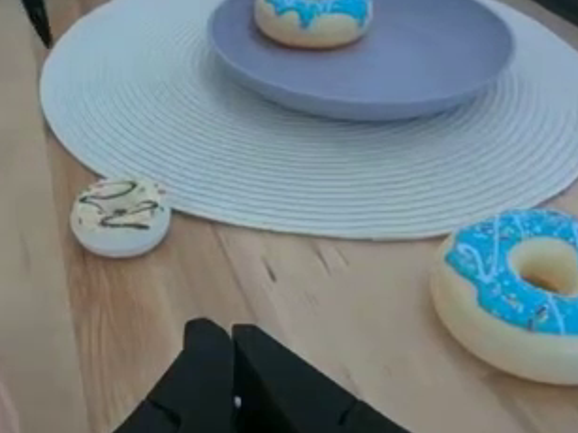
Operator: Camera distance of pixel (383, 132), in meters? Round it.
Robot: Its depth is about 0.38 m.
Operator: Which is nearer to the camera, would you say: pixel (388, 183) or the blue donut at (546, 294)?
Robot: The blue donut at (546, 294) is closest.
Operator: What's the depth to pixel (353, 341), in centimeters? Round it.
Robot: Maybe 27 cm.
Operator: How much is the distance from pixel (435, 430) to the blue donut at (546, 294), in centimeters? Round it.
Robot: approx 7 cm
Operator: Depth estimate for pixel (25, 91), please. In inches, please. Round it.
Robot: 16 in or so.
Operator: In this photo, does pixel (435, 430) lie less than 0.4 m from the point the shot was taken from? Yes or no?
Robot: yes
